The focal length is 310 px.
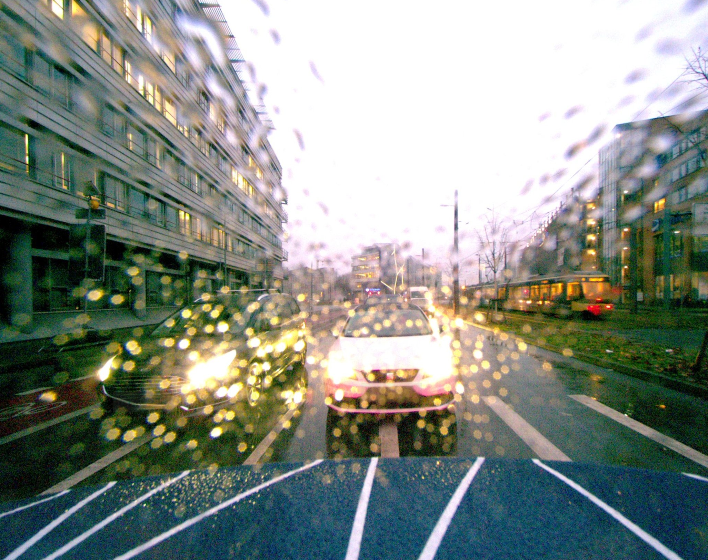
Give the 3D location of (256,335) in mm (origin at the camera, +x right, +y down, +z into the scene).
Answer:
(-1570, 909, 5169)

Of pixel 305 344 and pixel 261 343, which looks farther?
pixel 305 344

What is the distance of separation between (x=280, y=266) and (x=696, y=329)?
44.9m

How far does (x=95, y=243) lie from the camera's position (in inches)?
456

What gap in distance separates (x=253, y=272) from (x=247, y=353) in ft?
105

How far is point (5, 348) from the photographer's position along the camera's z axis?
1102 cm

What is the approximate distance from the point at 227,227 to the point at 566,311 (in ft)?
90.2

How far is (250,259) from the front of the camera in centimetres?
3386

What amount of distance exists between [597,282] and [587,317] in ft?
9.78

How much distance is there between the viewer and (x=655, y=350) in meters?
8.60

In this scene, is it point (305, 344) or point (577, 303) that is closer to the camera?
point (305, 344)

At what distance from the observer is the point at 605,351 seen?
7.99 m

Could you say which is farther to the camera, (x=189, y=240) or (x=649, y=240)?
(x=649, y=240)

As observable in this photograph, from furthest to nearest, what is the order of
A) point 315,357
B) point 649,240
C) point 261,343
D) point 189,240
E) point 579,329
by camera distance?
1. point 649,240
2. point 189,240
3. point 579,329
4. point 315,357
5. point 261,343

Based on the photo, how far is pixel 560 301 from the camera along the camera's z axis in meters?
21.3

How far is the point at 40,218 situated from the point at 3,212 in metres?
1.04

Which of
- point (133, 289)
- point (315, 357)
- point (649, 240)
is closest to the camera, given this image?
point (315, 357)

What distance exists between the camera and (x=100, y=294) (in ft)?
53.4

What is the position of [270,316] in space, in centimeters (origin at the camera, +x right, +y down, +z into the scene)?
(-160, 72, 619)

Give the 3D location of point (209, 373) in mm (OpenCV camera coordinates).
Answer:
(-1772, 1162, 3956)

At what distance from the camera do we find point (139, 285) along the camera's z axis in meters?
17.8

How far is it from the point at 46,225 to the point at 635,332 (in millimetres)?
23985

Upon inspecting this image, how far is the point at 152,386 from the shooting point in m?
3.66
